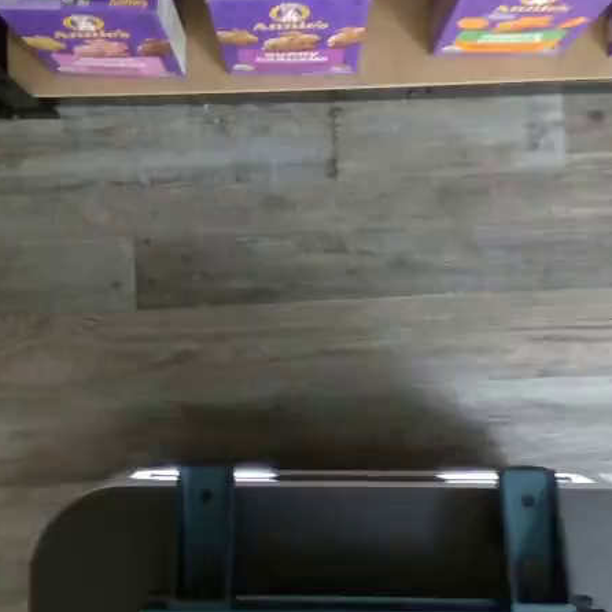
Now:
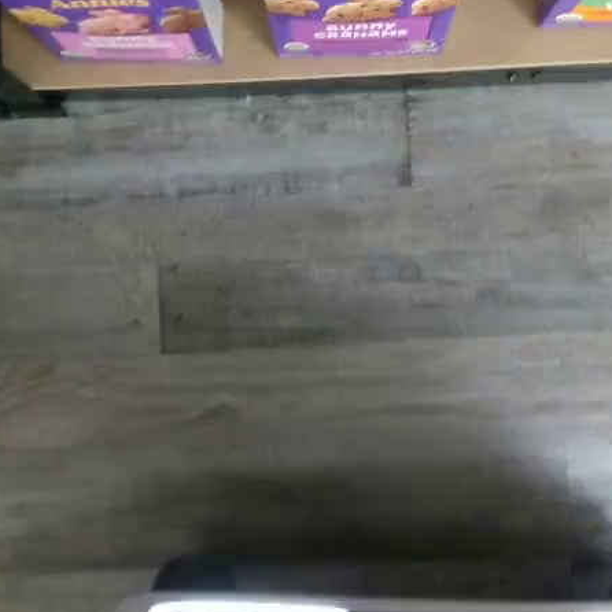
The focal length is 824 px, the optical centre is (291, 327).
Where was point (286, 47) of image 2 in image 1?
[235, 68]
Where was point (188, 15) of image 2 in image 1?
[159, 44]
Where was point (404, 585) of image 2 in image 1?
hidden
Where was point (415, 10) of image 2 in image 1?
[331, 43]
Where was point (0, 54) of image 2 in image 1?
[7, 67]
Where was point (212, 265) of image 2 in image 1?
[178, 239]
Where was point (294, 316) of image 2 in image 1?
[244, 280]
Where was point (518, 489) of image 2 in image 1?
[419, 415]
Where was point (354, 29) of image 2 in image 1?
[287, 56]
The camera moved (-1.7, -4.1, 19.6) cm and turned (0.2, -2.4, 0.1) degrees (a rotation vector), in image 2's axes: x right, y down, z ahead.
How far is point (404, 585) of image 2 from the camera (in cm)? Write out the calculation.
Match in image 1: hidden, so can't triangulate
Estimated depth ≈ 75.3 cm
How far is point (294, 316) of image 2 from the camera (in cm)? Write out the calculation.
Match in image 1: (244, 280)
Lens distortion: small
Corrected for the turn = (244, 280) rotated by (-0.2, 2.4, -0.1) degrees = (278, 283)
Shift in y = 283 - 316 = -33 px
Pixels from centre = 283 - 327 = -44 px
Depth = (focal length * move down - pixels from centre * move ahead) / shift = (824 * (-4.1) - (-44) * 19.6) / (-33) = (-3378.4 - (-862.4)) / (-33) = -2516 / (-33) = 76.2 cm
